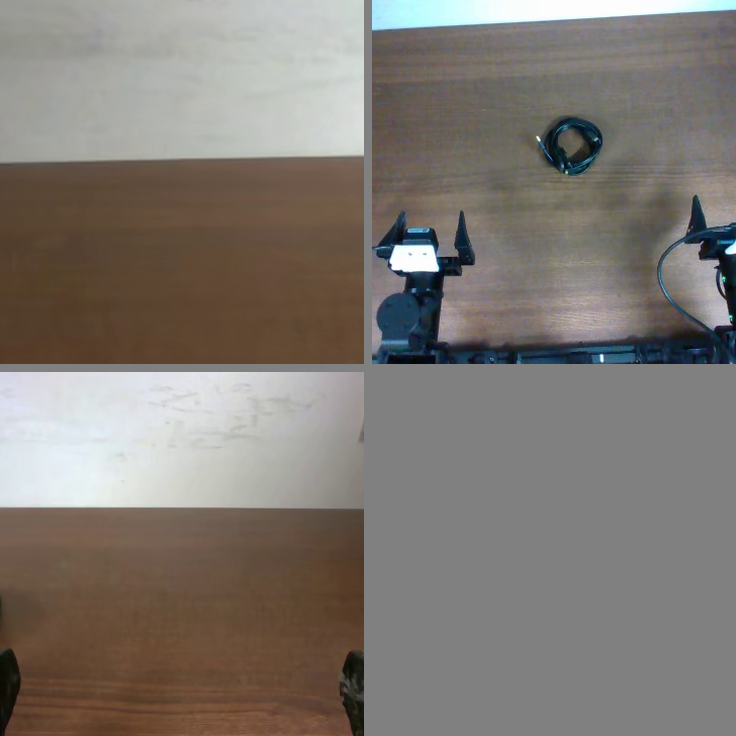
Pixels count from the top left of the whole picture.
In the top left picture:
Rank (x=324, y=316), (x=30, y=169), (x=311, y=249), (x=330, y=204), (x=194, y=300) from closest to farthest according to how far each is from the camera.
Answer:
(x=324, y=316) < (x=194, y=300) < (x=311, y=249) < (x=330, y=204) < (x=30, y=169)

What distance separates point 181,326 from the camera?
1.247ft

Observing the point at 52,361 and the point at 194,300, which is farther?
the point at 194,300

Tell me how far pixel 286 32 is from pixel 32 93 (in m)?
0.27

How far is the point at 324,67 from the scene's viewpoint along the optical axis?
57.9 centimetres

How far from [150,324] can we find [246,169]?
0.844 ft

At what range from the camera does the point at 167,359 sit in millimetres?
353

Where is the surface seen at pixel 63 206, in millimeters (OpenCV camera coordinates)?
(-107, 24, 562)

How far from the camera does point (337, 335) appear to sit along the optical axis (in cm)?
35.3

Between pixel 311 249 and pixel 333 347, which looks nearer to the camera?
pixel 333 347

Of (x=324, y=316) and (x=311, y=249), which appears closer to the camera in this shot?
(x=324, y=316)

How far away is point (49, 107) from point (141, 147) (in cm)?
10.2

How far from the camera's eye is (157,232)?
1.638 feet

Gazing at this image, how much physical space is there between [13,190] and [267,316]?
1.058 ft

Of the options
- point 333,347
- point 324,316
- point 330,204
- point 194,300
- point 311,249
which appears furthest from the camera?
point 330,204

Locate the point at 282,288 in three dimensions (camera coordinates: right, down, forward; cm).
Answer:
(7.4, 7.8, 40.6)

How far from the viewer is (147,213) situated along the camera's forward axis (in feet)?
1.74

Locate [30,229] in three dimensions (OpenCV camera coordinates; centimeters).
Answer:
(-12.8, 4.2, 52.4)

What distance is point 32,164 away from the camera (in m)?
0.66

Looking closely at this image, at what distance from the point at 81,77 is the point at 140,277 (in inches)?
10.46

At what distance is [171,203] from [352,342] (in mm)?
246

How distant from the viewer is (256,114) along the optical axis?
24.03 inches

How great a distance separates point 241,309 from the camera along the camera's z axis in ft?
1.28
